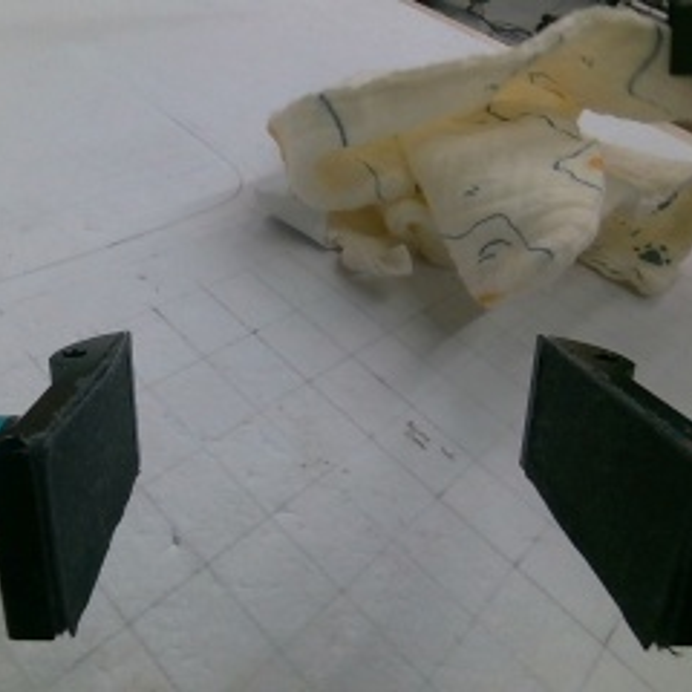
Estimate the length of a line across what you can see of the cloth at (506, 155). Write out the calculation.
True size ≈ 7.3 cm
Edge pixels: (499, 54), (516, 292)
Size in pixels = sqrt((516 - 499)^2 + (292 - 54)^2) = 239 px
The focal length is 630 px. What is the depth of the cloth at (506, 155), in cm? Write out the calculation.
Distance = focal length * true size / size in pixels = 630 * 7.3 / 239 = 19.2 cm
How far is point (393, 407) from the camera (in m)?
0.183
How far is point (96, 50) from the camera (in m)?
0.320
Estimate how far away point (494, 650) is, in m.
0.137
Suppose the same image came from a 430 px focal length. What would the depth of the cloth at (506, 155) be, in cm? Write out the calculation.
Distance = focal length * true size / size in pixels = 430 * 7.3 / 239 = 13.1 cm
